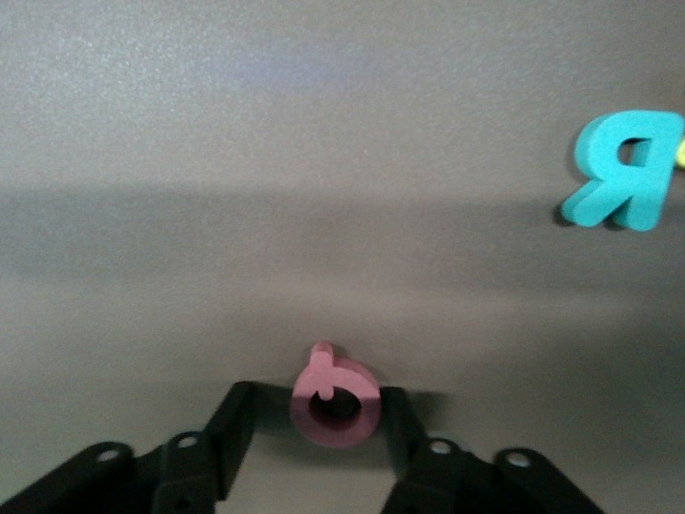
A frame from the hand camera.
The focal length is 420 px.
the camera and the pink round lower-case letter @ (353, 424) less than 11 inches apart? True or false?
true
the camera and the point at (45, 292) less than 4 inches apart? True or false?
false
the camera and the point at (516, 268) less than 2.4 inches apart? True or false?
false
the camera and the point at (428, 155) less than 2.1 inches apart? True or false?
false
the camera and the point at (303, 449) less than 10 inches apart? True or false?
true
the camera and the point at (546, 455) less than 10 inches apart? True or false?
true
